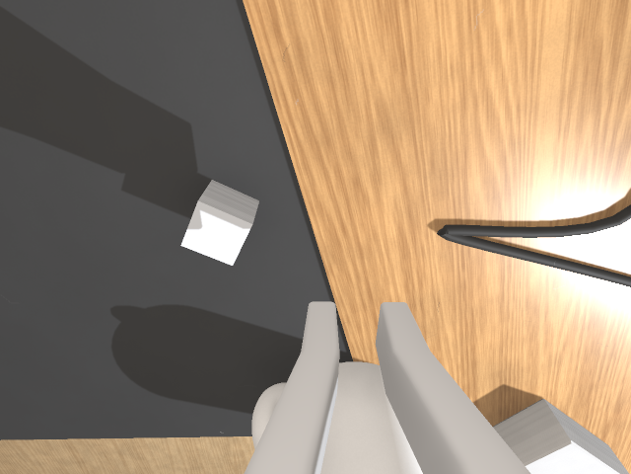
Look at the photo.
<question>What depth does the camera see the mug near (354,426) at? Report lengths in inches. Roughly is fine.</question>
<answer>Looks like 7 in.</answer>
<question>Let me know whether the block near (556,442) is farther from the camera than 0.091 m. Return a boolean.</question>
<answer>true</answer>
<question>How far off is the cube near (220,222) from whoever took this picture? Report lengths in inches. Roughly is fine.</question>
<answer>I'd say 6 in.</answer>
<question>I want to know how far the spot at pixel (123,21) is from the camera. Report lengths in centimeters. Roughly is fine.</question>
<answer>13 cm from the camera.</answer>
